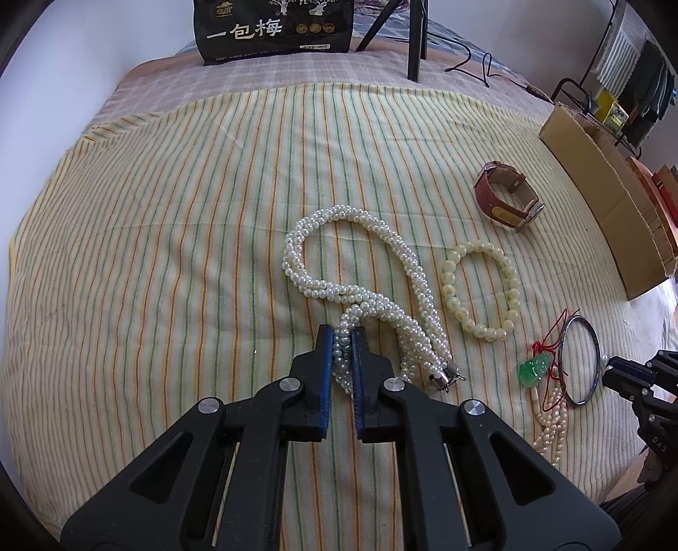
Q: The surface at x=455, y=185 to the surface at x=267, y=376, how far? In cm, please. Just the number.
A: 17.4
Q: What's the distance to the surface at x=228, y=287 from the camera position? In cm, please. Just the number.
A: 12.5
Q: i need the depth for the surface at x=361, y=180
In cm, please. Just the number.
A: 16.5
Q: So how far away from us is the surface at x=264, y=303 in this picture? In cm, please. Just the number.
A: 12.4
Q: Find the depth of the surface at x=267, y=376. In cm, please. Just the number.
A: 10.9
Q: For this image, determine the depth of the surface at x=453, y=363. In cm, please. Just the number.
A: 11.6
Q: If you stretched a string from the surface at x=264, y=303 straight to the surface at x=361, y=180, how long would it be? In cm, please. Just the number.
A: 10.0
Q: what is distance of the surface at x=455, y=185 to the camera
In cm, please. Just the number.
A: 17.3
